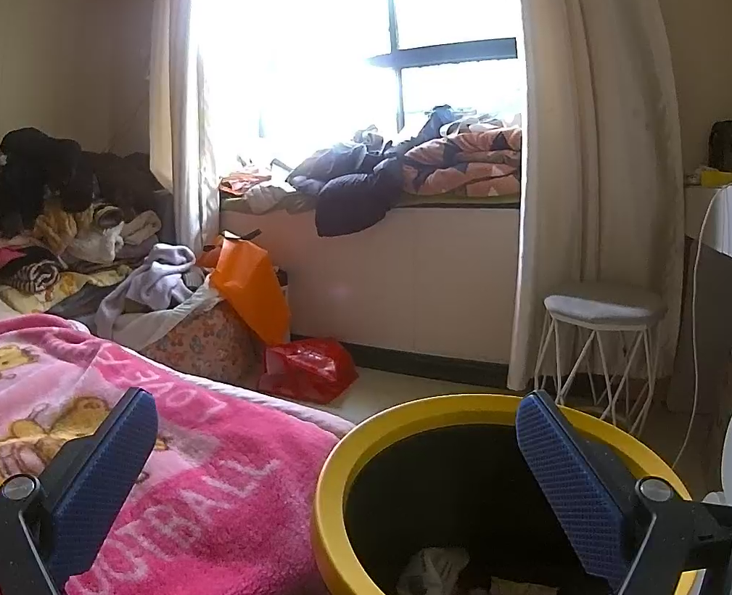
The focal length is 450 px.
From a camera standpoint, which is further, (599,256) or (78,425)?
(599,256)

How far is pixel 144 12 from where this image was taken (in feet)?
6.63

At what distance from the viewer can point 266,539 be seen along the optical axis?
0.28 metres

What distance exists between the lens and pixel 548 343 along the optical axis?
109.9cm

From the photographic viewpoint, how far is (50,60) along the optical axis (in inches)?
73.45

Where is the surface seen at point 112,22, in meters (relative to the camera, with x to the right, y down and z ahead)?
(-1.661, -1.800, 2.168)

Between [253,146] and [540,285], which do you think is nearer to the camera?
[540,285]

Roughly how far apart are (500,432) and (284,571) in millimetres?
210

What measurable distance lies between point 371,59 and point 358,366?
5.269 feet

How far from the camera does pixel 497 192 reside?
1374 millimetres

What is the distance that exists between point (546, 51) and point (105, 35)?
8.737ft

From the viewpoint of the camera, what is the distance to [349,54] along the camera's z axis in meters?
2.22

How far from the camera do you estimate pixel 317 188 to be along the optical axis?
1.70 m

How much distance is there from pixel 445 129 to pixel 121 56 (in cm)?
213.1

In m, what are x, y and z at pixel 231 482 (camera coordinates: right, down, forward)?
(-0.109, 0.154, 0.334)

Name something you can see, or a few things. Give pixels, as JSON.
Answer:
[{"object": "white wire stool", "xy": [602, 353]}]

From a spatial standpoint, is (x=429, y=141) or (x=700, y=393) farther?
(x=429, y=141)

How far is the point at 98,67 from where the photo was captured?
2163mm
